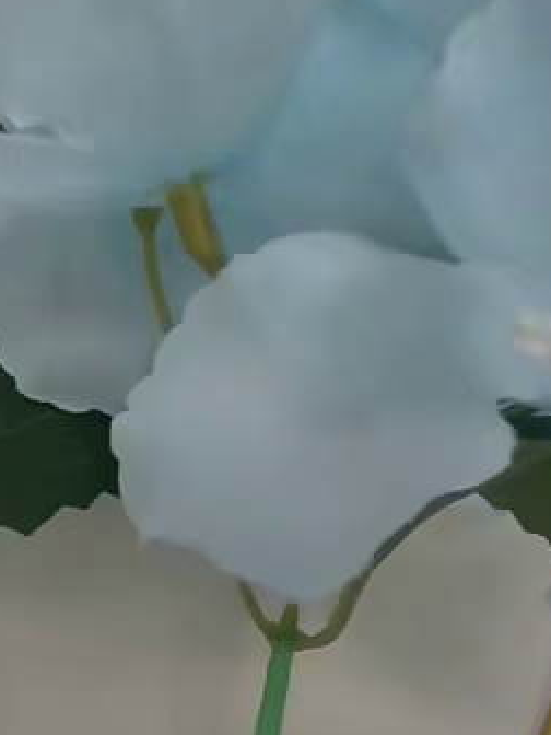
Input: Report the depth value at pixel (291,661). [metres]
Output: about 0.195 m
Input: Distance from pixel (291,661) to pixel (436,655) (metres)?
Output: about 0.039 m
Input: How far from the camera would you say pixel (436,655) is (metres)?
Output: about 0.211 m
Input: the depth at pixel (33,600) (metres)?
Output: about 0.172 m
